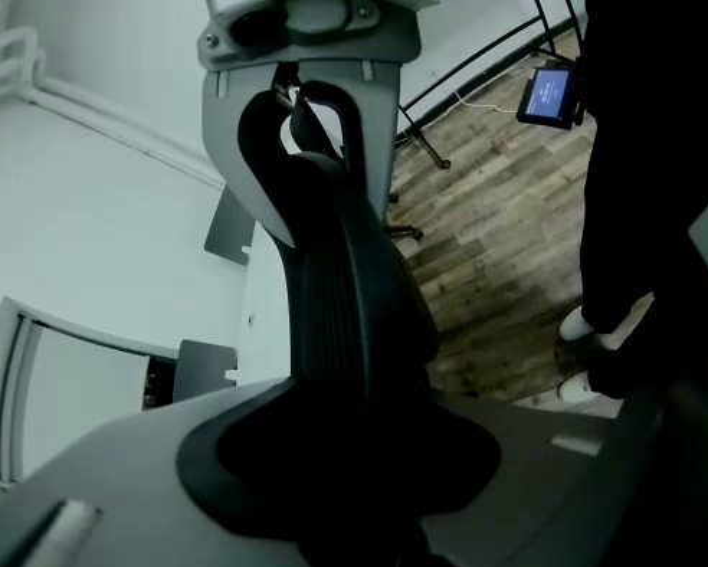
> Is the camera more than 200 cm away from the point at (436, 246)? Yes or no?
no
